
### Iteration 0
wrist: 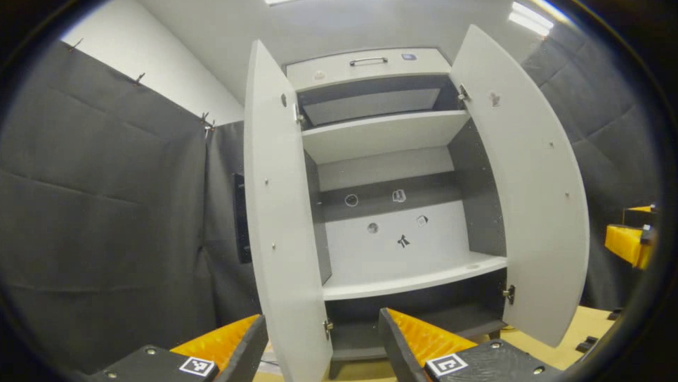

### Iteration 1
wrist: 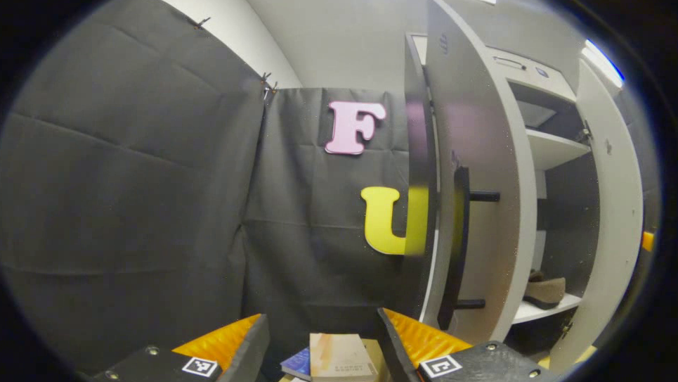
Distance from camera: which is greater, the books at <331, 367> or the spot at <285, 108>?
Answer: the spot at <285, 108>
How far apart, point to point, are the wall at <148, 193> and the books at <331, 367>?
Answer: 82.0 centimeters
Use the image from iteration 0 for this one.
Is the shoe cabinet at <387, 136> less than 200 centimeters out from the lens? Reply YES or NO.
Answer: YES
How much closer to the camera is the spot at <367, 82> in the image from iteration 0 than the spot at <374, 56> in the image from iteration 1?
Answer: 156.0 centimeters
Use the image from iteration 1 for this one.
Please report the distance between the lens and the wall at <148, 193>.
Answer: 50.9 centimeters
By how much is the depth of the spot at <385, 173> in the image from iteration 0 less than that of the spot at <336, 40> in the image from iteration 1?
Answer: 121.0 centimeters
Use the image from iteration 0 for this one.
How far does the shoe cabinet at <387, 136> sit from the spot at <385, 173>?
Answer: 16.7 centimeters
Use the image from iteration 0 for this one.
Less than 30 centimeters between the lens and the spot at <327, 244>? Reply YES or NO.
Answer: NO
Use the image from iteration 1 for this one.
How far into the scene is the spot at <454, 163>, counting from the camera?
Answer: 31.0 centimeters
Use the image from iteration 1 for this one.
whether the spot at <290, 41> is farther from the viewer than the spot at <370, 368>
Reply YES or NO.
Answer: YES
